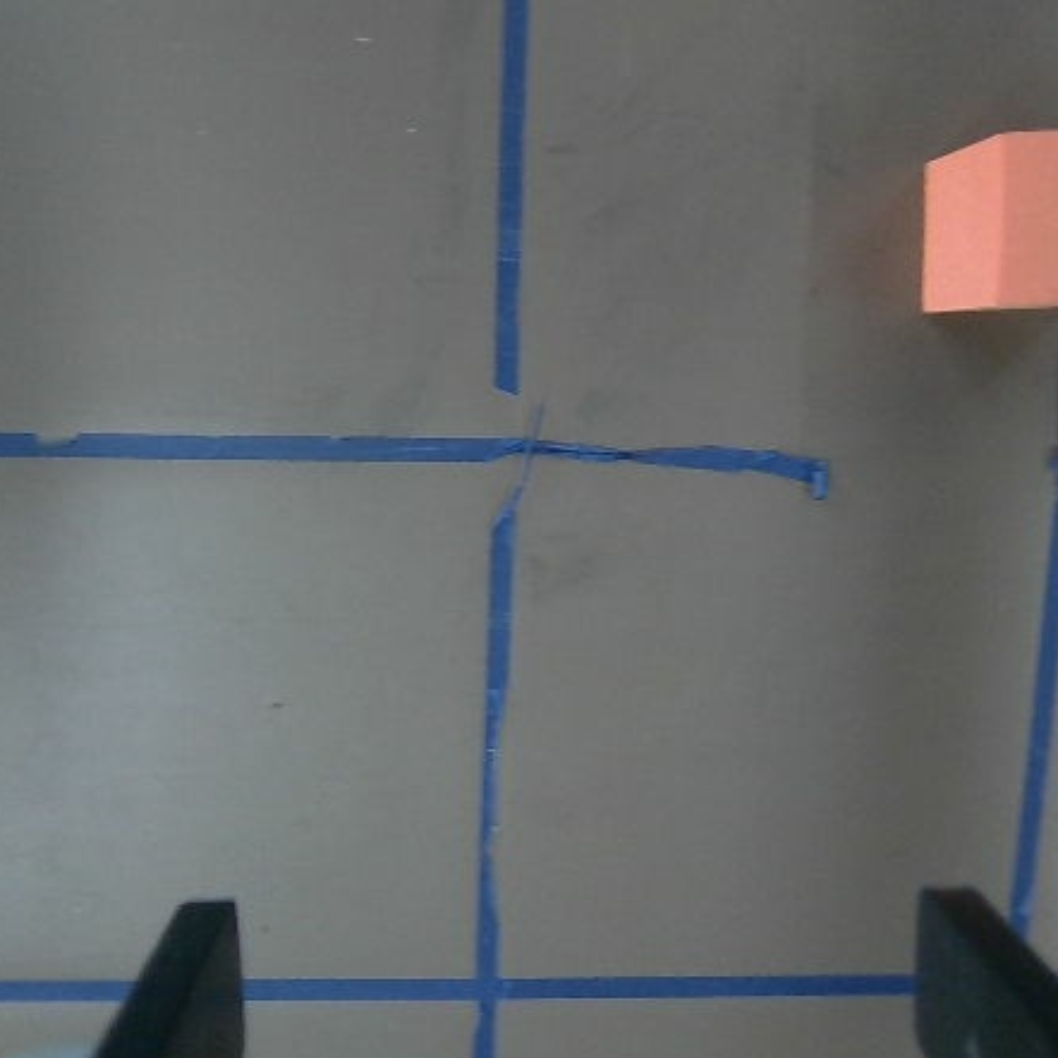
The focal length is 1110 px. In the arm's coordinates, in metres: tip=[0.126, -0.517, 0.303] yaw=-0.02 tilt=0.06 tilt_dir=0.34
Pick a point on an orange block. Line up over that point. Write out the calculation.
Orange block: at (1040, 216)
Where the gripper would land: (480, 600)
Offset right in the picture ≈ 0.197 m
Offset up in the picture ≈ 0.141 m
Picture right, in the arm's axes = (cos(yaw), sin(yaw)) = (cos(-0.02), sin(-0.02)) = (1.000, -0.020)
Picture up, in the arm's axes = (-sin(yaw), cos(yaw)) = (0.020, 1.000)
Move = offset right × picture right + offset up × picture up = 0.197 × (1.000, -0.020) + 0.141 × (0.020, 1.000) = (0.200, 0.137) m
New position = tip + move = (0.126, -0.517) + (0.200, 0.137) = (0.326, -0.380) m
Length of the move = √(0.200² + 0.137²) = 0.242 m
Lined up before moving (within 0.02 m)? 0.242 ≥ 0.02, so no
